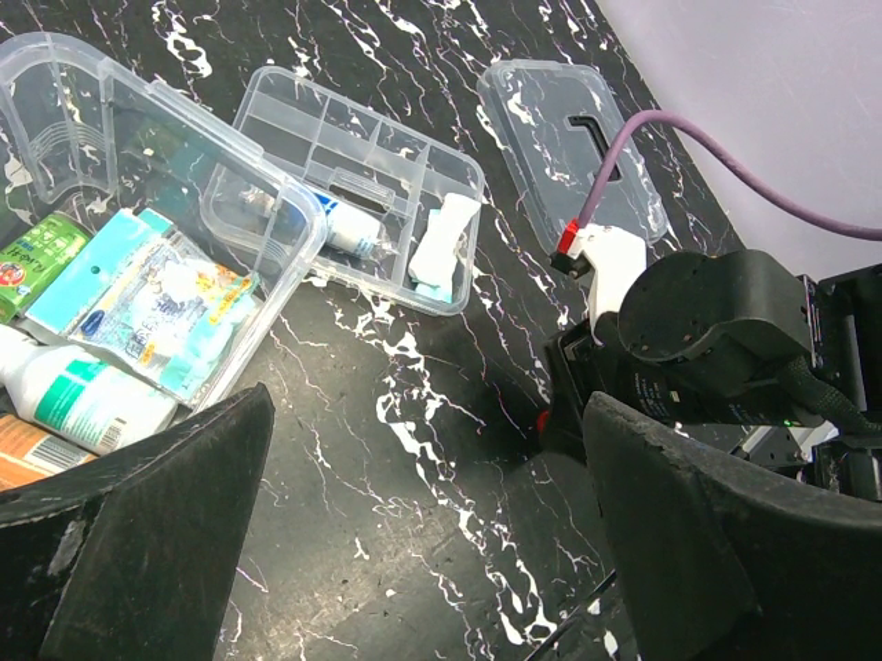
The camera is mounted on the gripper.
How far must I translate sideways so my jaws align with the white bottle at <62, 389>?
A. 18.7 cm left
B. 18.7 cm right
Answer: A.
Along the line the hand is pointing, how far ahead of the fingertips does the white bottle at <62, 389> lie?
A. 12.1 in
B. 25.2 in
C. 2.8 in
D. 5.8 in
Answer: C.
